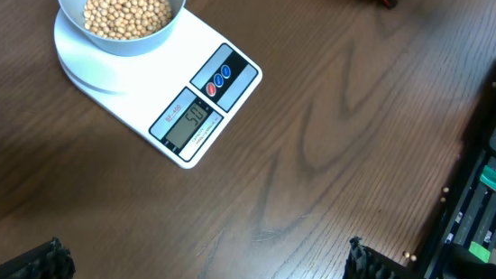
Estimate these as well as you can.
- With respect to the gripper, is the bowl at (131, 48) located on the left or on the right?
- left
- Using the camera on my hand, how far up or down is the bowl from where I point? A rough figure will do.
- up by 4 cm
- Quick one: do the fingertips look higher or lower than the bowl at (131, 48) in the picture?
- lower
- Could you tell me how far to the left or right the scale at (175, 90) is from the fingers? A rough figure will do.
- left by 4 cm
